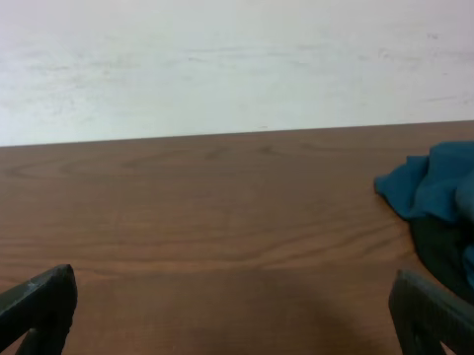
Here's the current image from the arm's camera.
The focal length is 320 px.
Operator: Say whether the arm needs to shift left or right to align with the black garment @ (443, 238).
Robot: Right.
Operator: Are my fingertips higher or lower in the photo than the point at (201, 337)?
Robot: Higher.
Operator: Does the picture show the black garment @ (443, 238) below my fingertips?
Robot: No.
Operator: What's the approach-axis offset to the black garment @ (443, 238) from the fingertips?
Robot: 18.6cm.
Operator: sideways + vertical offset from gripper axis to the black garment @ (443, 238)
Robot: Right 20.4cm, down 11.2cm.
